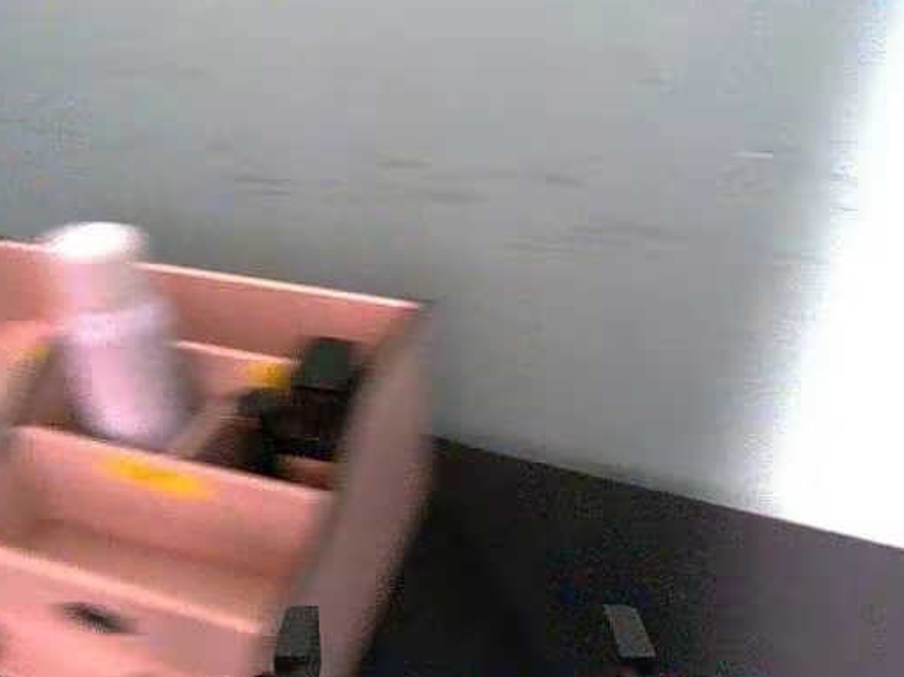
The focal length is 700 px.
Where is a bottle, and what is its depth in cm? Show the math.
Position in the image: (116, 325)
Opposite edges: (64, 347), (170, 326)
Apparent span = sqrt((170 - 64)^2 + (347 - 326)^2) = 108 px
Real span ≈ 4.4 cm
Depth = focal length * real span / apparent span = 700 * 4.4 / 108 = 28.5 cm
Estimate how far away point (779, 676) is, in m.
0.34
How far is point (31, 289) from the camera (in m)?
0.42
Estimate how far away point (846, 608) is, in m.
0.37
